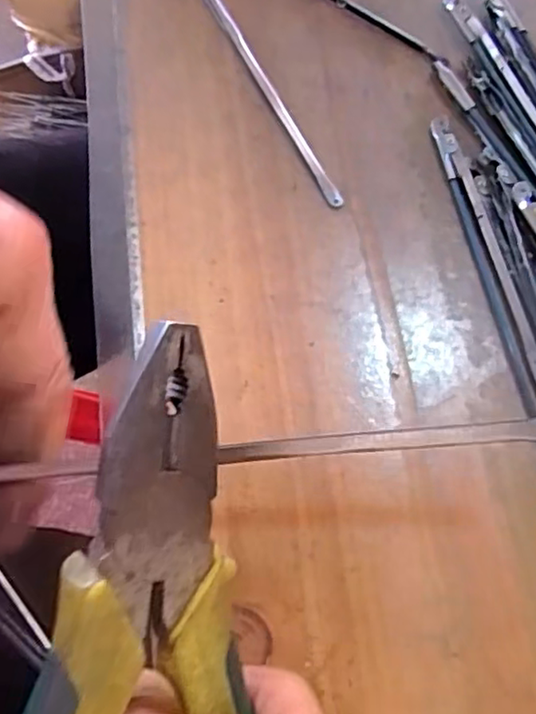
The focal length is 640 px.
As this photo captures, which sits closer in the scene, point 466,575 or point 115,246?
point 466,575

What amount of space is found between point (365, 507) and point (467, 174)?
0.124 metres

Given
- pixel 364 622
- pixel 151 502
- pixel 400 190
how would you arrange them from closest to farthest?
pixel 151 502 → pixel 364 622 → pixel 400 190

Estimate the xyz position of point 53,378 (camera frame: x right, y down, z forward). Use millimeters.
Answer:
(-59, 4, 185)

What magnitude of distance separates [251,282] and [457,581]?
0.385ft

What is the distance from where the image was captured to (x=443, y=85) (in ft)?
0.781

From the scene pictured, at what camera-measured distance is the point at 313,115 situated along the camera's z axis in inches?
9.51

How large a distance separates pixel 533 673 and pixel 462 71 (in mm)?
211

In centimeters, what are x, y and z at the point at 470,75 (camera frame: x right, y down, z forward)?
(8.2, -11.5, 23.6)

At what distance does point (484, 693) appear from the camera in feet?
0.631

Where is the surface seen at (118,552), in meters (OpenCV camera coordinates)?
(-0.027, 0.034, 0.126)

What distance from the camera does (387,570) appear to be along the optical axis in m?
0.203

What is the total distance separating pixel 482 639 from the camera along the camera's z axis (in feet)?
0.643

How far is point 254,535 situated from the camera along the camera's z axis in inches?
8.21

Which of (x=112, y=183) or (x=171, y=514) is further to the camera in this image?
(x=112, y=183)

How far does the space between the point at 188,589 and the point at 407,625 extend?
9.3cm

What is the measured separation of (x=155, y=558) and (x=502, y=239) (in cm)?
16.0

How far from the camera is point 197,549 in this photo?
0.437ft

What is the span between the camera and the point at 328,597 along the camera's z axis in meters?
0.202

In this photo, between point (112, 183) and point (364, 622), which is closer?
point (364, 622)

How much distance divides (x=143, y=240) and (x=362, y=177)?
86 mm

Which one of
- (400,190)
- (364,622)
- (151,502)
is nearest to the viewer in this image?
(151,502)

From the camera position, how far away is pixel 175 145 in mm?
248
